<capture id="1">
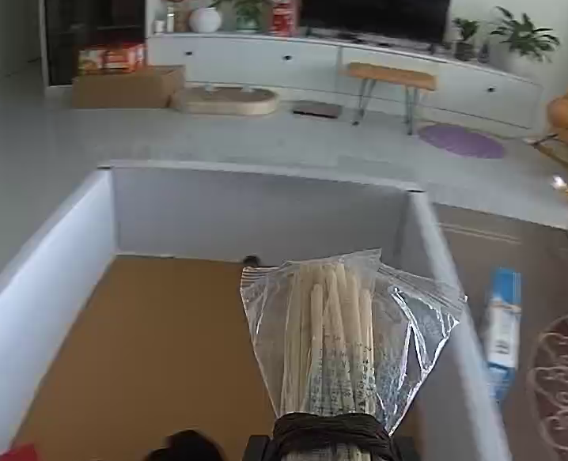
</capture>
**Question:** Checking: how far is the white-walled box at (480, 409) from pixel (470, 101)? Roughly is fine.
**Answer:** About 110 inches.

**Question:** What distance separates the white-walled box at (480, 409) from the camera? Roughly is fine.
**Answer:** About 8 inches.

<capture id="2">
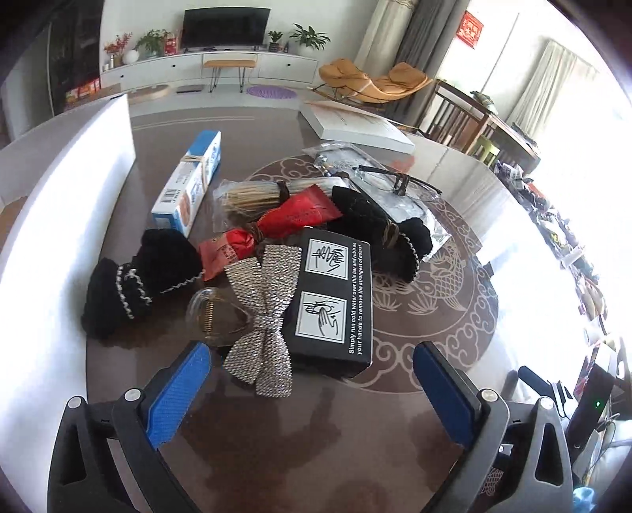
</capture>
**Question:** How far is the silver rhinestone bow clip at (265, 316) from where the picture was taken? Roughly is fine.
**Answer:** About 5 inches.

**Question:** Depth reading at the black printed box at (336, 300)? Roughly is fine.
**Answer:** About 6 inches.

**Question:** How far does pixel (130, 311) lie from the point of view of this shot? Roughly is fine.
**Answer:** About 5 inches.

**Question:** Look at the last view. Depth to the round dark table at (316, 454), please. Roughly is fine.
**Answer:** About 5 inches.

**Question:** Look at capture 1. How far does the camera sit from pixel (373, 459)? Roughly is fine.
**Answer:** About 4 inches.

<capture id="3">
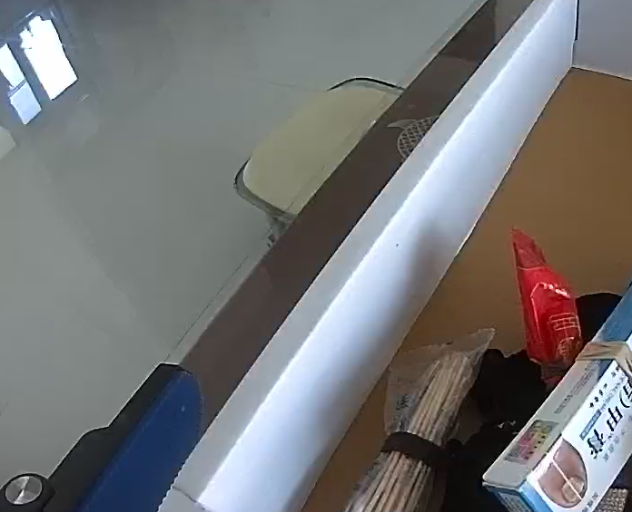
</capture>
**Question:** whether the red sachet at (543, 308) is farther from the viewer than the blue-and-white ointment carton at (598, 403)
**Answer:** Yes.

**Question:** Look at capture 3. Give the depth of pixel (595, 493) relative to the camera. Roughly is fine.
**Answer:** About 6 inches.

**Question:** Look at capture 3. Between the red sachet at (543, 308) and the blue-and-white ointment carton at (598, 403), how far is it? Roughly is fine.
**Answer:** About 2 inches.

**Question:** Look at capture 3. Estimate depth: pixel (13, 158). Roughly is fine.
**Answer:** About 72 inches.

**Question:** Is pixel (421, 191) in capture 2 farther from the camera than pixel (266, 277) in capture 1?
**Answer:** Yes.

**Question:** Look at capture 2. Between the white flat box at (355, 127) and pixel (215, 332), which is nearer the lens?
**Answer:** Pixel (215, 332).

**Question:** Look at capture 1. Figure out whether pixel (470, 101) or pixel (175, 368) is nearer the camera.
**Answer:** Pixel (175, 368).

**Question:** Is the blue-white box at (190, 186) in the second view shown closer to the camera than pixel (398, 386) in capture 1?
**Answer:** No.

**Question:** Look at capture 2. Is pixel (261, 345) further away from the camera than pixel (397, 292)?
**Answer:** No.

